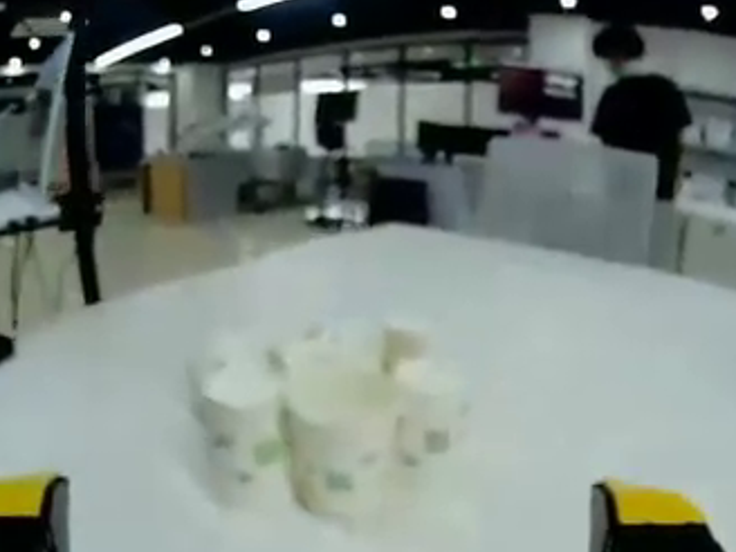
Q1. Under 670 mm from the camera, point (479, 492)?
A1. Yes.

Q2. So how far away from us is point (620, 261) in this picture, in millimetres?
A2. About 982 mm from the camera.

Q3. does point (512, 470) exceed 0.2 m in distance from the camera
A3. Yes.

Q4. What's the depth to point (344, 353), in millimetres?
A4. Around 387 mm.

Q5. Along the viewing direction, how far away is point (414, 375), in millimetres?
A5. Around 311 mm.

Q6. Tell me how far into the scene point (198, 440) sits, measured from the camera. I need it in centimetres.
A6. It's about 35.0 cm away.

